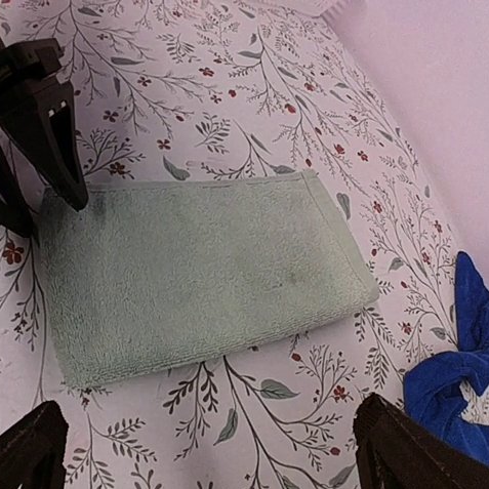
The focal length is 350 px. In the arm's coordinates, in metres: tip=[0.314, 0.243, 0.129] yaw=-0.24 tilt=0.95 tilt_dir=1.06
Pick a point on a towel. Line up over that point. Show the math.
Towel: pixel (196, 271)
Going straight down, the gripper lands at: (141, 412)
Error right in the picture ≈ 0.032 m
Error up in the picture ≈ 0.093 m
Picture right, in the arm's axes = (cos(yaw), sin(yaw)) = (cos(-0.24), sin(-0.24)) = (0.971, -0.238)
Picture up, in the arm's axes = (-sin(yaw), cos(yaw)) = (0.238, 0.971)
Move = error right × picture right + error up × picture up = 0.032 × (0.971, -0.238) + 0.093 × (0.238, 0.971) = (0.053, 0.083) m
Target = tip + move = (0.314, 0.243) + (0.053, 0.083) = (0.367, 0.326) m
Length of the move = √(0.053² + 0.083²) = 0.098 m
Lined up before moving (within 0.02 m)? 0.098 ≥ 0.02, so no
